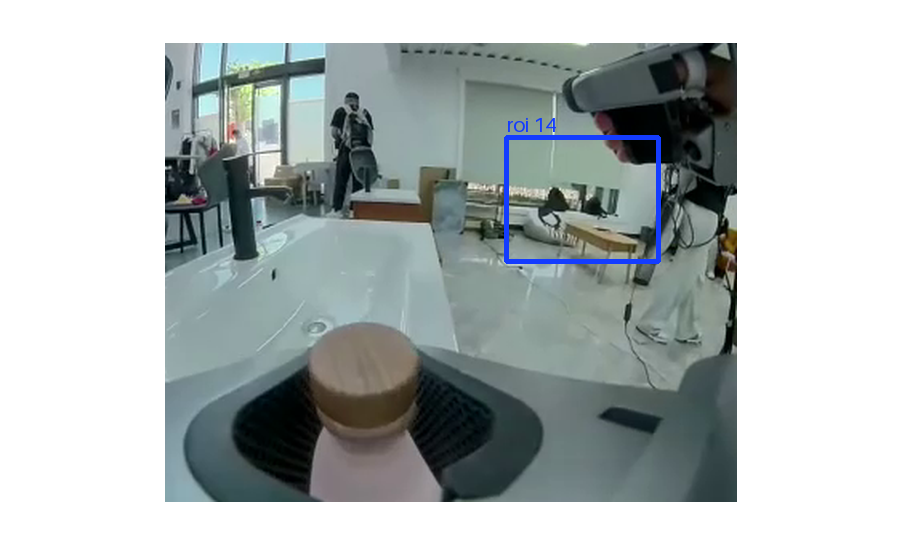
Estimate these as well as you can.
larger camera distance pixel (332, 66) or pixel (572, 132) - Pixel (572, 132).
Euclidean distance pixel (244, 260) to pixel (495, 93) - 4.36 m.
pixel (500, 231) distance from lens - 3.65 m.
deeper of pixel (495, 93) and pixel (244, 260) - Pixel (495, 93).
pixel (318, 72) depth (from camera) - 2.72 m.
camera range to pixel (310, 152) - 3.30 m.
